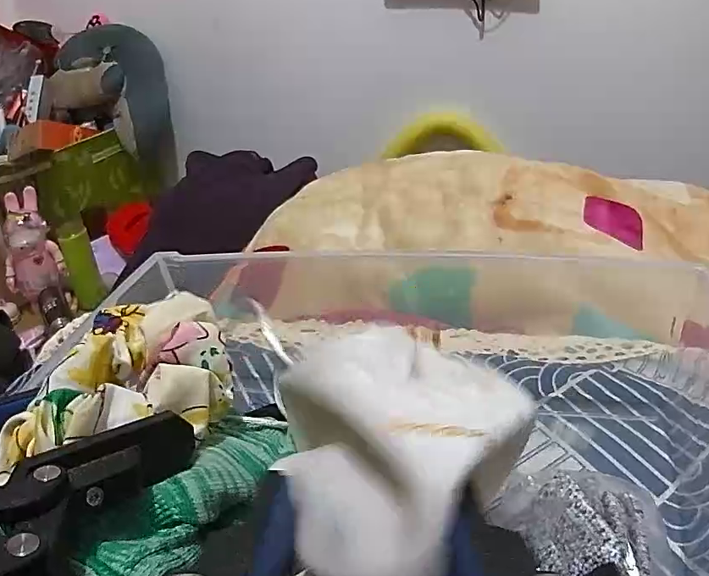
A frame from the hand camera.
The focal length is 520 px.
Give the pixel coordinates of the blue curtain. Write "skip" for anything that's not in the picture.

skip

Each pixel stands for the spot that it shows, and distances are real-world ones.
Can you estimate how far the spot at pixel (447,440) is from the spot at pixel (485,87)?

141.8 centimetres

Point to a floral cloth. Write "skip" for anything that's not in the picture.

(130,368)

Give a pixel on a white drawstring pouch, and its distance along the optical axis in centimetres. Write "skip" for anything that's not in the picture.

(400,452), 10.7 centimetres

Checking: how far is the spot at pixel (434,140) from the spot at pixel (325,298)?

130.5 centimetres

